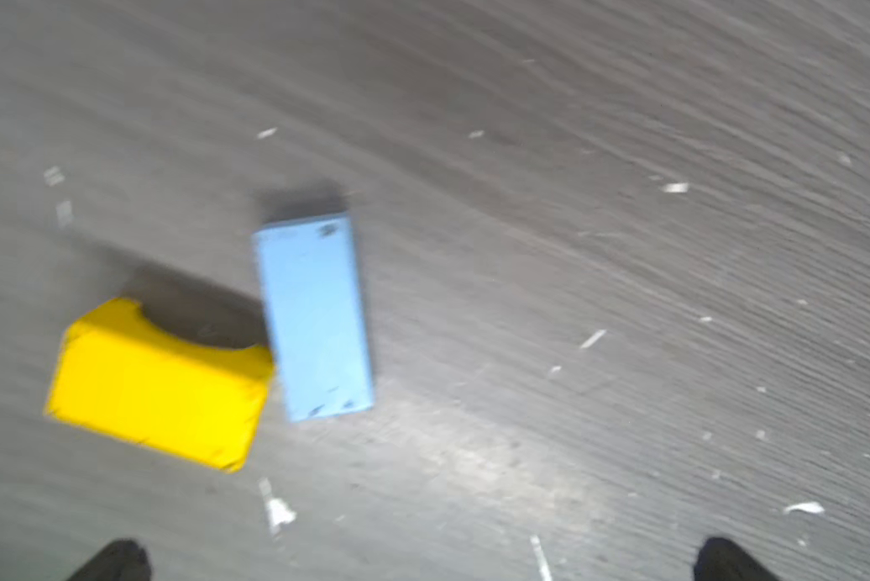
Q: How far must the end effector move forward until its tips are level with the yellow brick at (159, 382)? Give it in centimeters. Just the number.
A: 7.1
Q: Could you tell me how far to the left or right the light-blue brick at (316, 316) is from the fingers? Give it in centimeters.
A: left 2.8
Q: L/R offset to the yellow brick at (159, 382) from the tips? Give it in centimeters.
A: left 7.2
